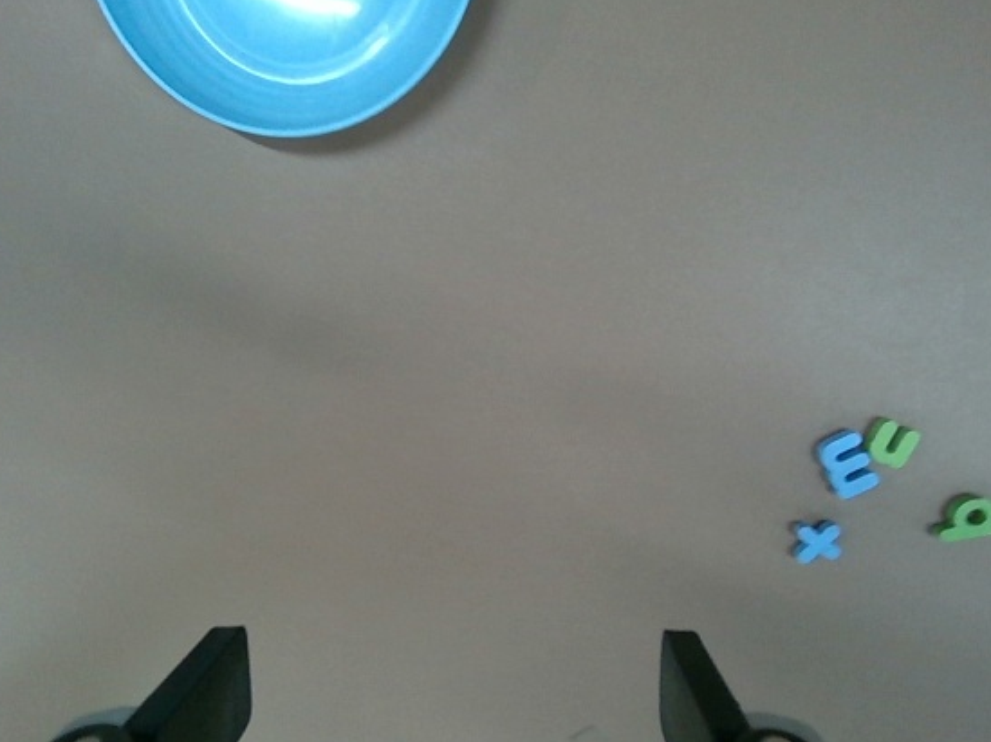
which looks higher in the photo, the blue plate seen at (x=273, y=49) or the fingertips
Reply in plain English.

In the photo, the blue plate seen at (x=273, y=49) appears higher than the fingertips.

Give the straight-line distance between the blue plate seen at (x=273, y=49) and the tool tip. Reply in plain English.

Approximately 13.2 inches.

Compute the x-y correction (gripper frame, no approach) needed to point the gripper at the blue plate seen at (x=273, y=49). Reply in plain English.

The gripper should go 4.2 inches to the left and 9.0 inches up.

